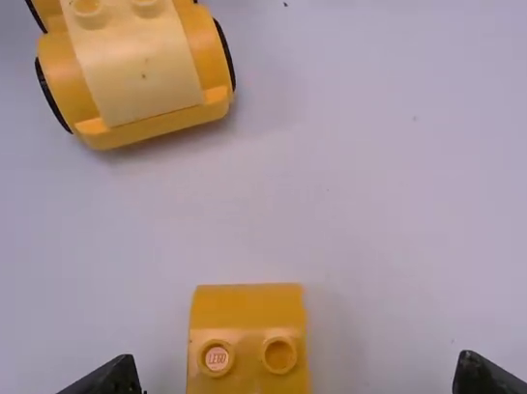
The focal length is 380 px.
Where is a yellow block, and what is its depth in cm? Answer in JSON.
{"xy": [248, 381], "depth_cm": 9.6}
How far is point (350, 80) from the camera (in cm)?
16.4
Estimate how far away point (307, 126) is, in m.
0.153
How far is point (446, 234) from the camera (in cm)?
14.2
